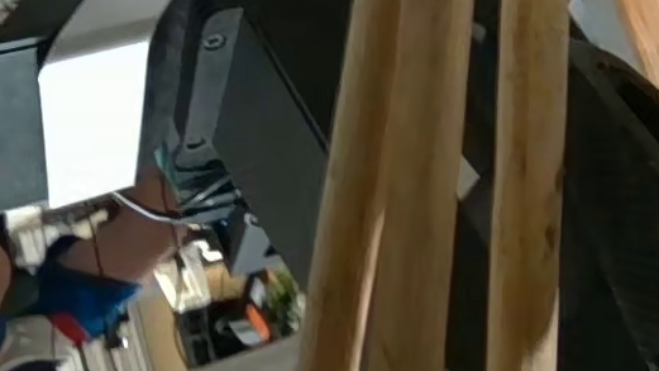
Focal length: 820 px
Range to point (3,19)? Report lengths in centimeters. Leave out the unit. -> 33.3
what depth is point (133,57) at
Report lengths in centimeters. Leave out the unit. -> 34.4
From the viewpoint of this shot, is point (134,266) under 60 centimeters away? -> No
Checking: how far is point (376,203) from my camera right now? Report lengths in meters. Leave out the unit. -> 0.100
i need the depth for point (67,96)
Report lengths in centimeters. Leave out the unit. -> 34.7
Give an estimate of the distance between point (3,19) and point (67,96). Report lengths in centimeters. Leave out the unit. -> 4.3
